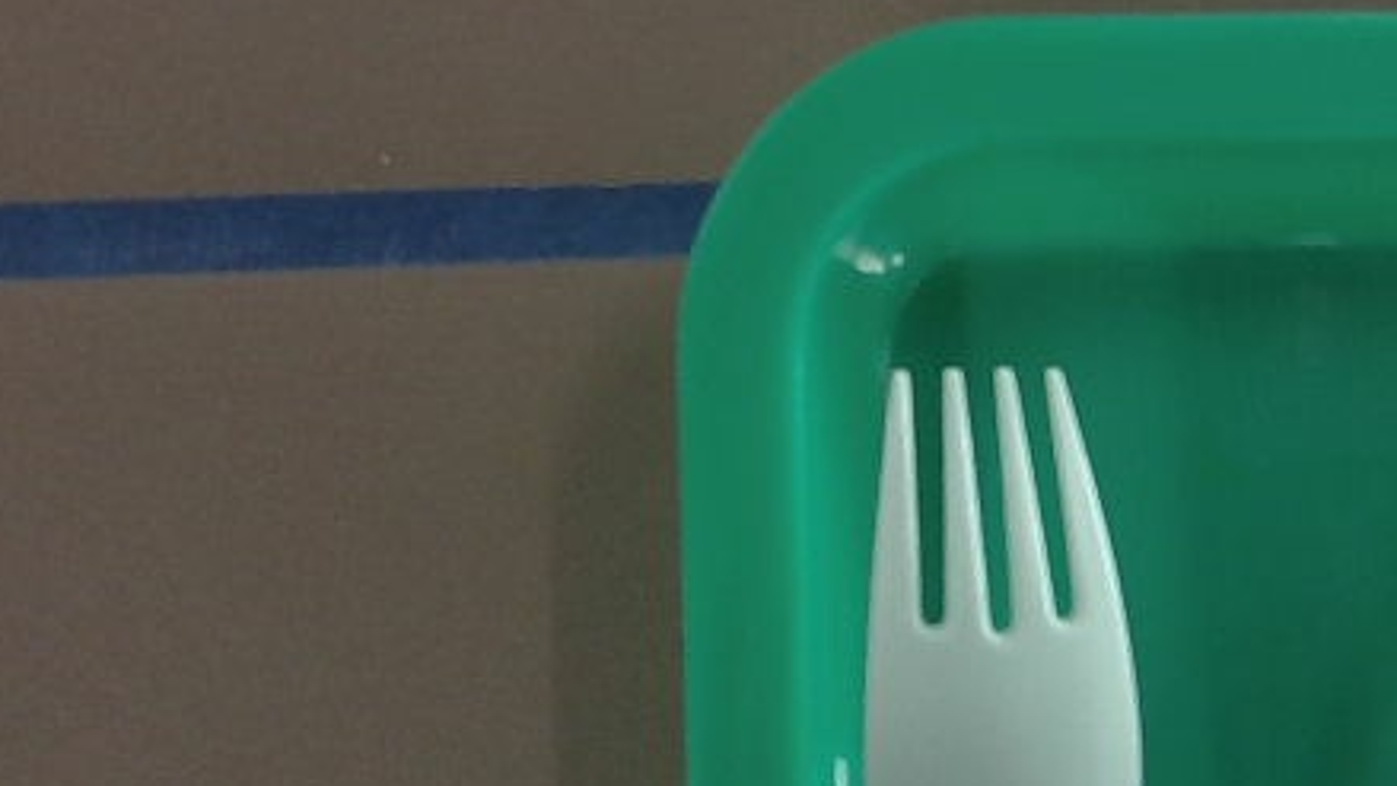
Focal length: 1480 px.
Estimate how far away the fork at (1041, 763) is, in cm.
13.9
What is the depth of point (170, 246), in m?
0.197
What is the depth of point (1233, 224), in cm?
19.2
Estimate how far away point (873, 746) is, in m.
0.142
